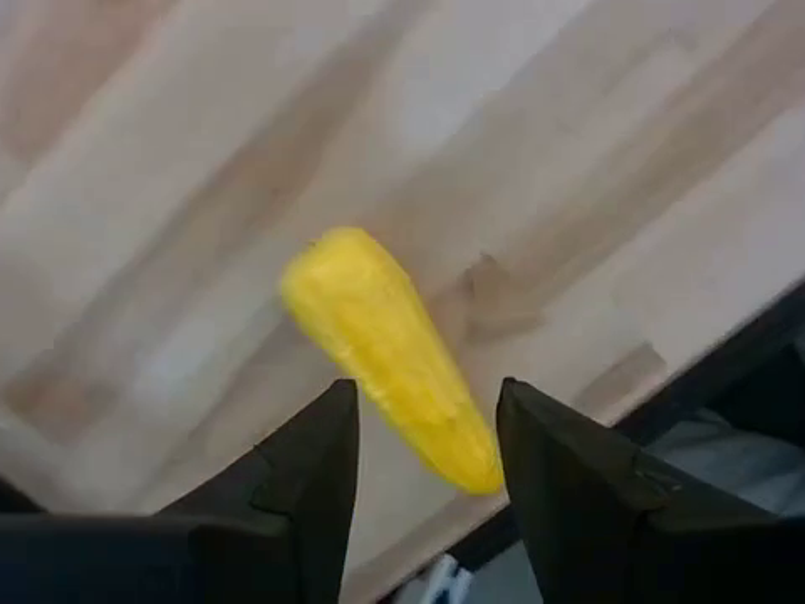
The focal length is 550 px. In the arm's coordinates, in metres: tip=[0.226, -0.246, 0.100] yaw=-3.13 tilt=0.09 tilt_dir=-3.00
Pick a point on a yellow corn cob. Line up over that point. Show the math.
Yellow corn cob: pixel (351, 299)
Going straight down, the gripper lands at: (393, 292)
Offset right in the picture ≈ -0.013 m
Offset up in the picture ≈ 0.000 m
Picture right, in the arm's axes = (cos(yaw), sin(yaw)) = (cos(-3.13), sin(-3.13)) = (-1.000, -0.012)
Picture up, in the arm's axes = (-sin(yaw), cos(yaw)) = (0.012, -1.000)
Move = offset right * picture right + offset up * picture up = -0.013 * (-1.000, -0.012) + 0.000 * (0.012, -1.000) = (0.013, 0.000) m
Goal = tip + move = (0.226, -0.246) + (0.013, 0.000) = (0.239, -0.246) m
Length of the move = sqrt(0.013^2 + 0.000^2) = 0.013 m
Lined up before moving (within 0.02 m)? 0.013 < 0.02, so yes
